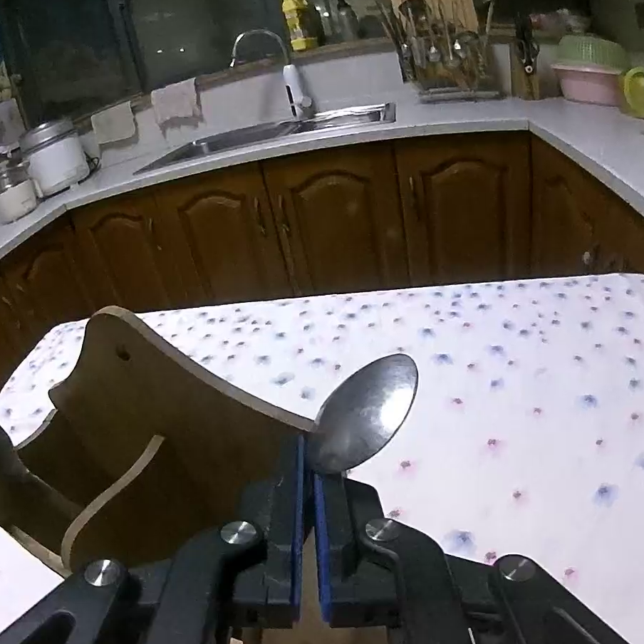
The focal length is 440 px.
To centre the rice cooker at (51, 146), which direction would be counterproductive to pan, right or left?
Right
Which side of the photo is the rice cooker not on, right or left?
Right
